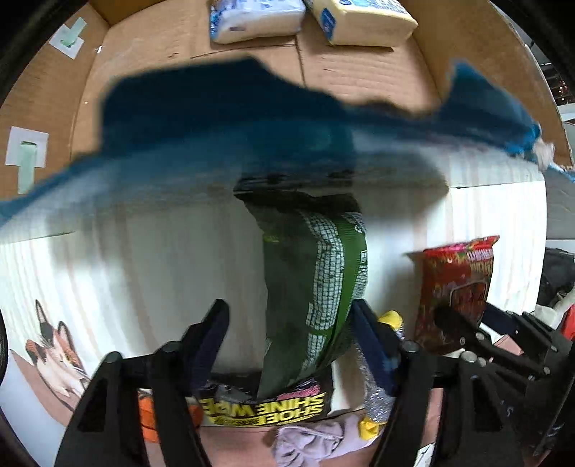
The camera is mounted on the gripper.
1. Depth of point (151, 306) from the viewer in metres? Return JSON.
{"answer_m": 0.151}
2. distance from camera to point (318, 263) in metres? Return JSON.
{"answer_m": 0.105}
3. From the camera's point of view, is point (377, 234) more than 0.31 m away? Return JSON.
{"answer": false}
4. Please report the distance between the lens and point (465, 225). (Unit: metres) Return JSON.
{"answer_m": 0.179}
